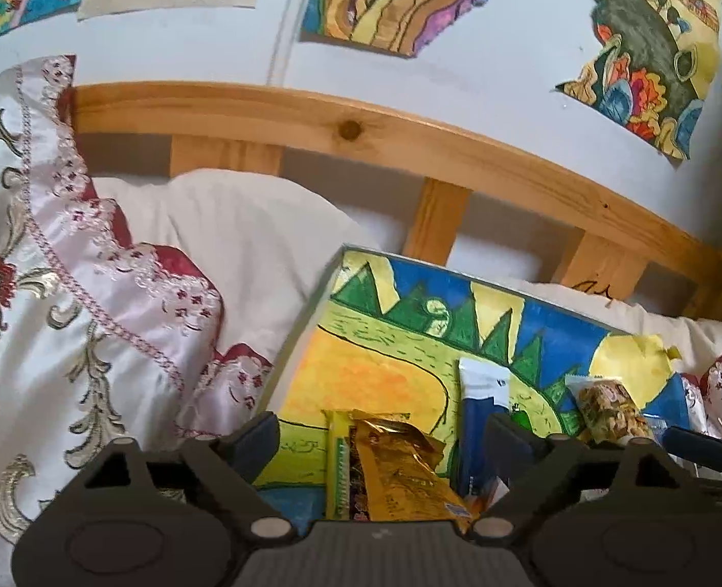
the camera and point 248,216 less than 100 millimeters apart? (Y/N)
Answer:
N.
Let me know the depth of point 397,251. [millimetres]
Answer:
411 millimeters.
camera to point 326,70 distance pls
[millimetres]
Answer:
357 millimeters.
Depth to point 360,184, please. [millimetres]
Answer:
376 millimeters.
